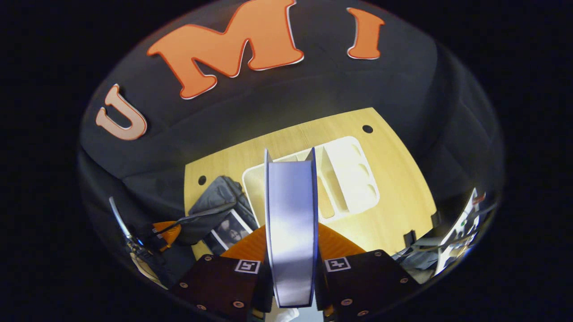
From the camera, how far is the schoolbag at (x=215, y=197)? I need it in cm.
Answer:
52.8
How far back from the lens is the bookshelf at (x=353, y=179)? I need it in cm.
Answer:
36.0
What is the distance between the camera and point (x=327, y=252)? I need it in cm.
Answer:
8.4
Say the depth of point (x=176, y=190). I need it in cm.
Answer:
70.0
Relative to point (x=280, y=199), how far back does point (x=345, y=83) sit? I need it in cm.
Answer:
29.7
camera to point (x=203, y=178) distance pls
I need it in cm.
Answer:
61.9
How far into the scene is point (x=218, y=205), counting from the camera? I need it in cm.
Answer:
50.1
